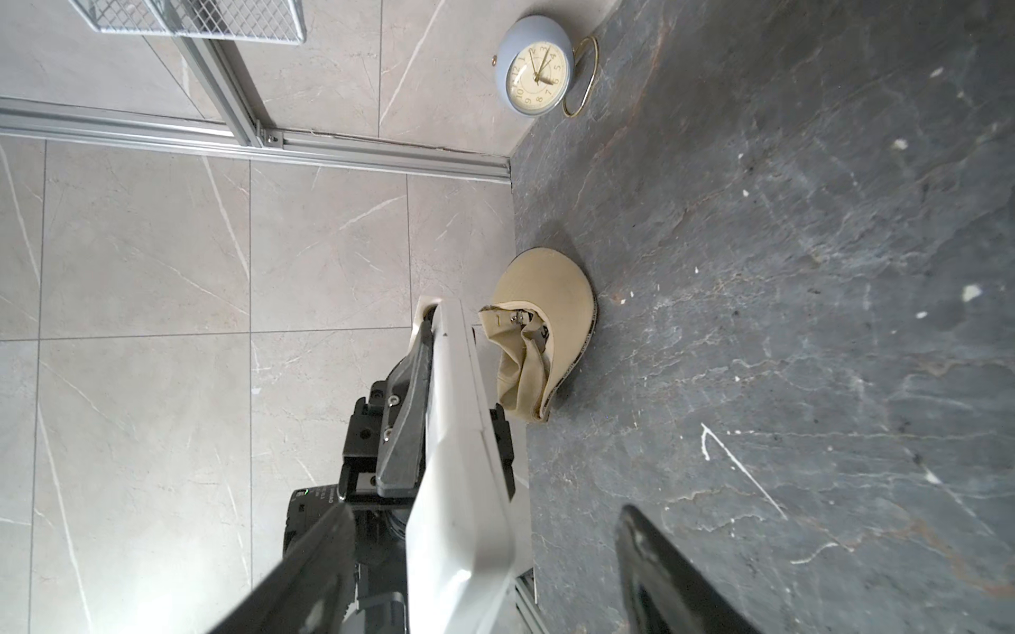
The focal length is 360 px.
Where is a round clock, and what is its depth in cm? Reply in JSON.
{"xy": [533, 62], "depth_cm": 38.0}
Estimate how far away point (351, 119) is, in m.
0.561
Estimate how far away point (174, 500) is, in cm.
51.5
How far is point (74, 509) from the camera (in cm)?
48.2
